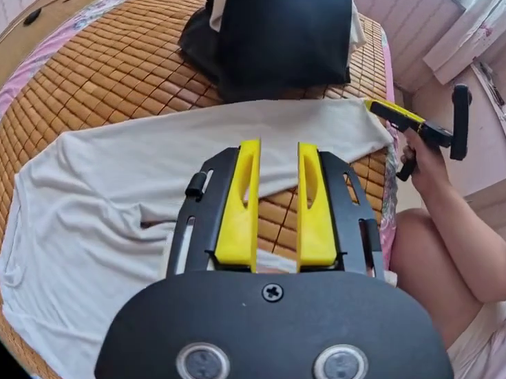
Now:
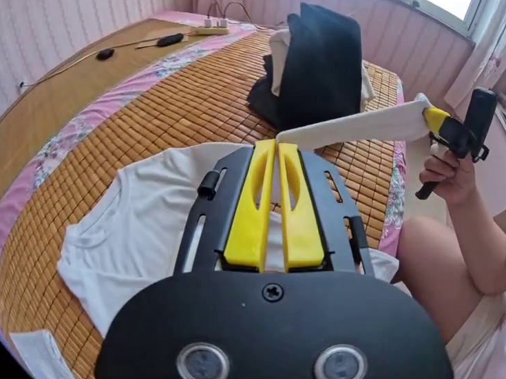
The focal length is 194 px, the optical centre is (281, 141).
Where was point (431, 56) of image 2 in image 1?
[415, 13]
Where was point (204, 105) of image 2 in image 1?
[119, 58]
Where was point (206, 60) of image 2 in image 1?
[136, 0]
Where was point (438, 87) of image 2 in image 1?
[419, 46]
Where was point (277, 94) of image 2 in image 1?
[218, 29]
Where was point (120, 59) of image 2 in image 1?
[44, 19]
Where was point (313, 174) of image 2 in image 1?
moved
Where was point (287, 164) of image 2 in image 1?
moved
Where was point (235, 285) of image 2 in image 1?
on the gripper
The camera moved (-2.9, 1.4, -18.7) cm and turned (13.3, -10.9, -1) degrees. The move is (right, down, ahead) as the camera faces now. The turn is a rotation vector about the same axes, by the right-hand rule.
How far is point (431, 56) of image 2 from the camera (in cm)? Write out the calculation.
Match in image 1: (415, 13)
Lens distortion: too large to triangulate
Depth ≈ 113.3 cm
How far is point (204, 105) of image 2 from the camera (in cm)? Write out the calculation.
Match in image 1: (119, 58)
Lens distortion: too large to triangulate
Depth ≈ 57.1 cm
